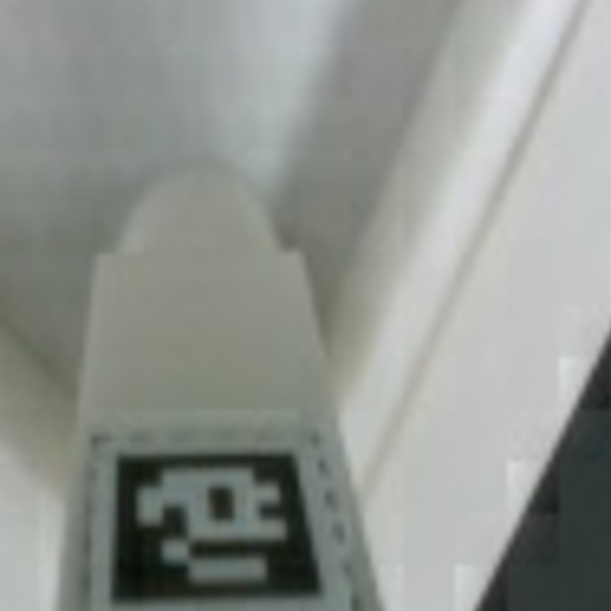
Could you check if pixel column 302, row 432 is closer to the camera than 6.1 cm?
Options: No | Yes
No
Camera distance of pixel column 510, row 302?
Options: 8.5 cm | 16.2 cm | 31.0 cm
16.2 cm
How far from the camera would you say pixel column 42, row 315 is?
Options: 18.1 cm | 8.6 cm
18.1 cm
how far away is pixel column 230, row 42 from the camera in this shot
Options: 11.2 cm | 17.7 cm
17.7 cm
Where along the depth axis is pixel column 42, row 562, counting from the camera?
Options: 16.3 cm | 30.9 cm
16.3 cm
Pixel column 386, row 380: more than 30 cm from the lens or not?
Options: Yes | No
No
